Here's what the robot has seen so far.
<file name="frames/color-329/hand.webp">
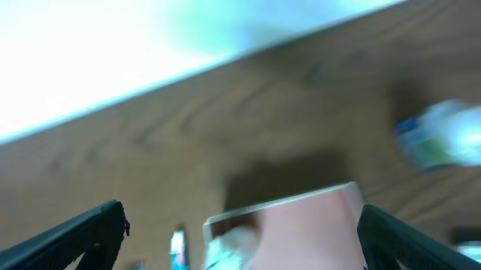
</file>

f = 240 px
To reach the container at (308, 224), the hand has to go right.
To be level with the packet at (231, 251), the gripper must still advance 101 mm.
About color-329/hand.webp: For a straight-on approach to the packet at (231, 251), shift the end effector 8 mm to the left and 137 mm down.
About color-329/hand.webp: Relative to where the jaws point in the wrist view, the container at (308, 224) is 216 mm down.
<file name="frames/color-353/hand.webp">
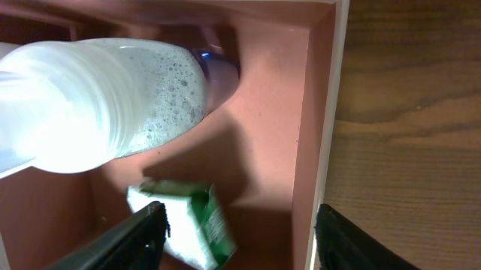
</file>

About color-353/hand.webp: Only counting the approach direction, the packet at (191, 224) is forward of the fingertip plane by 64 mm.
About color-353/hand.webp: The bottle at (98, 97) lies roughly 65 mm from the fingertips.
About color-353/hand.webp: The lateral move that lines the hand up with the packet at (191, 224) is 35 mm to the left.
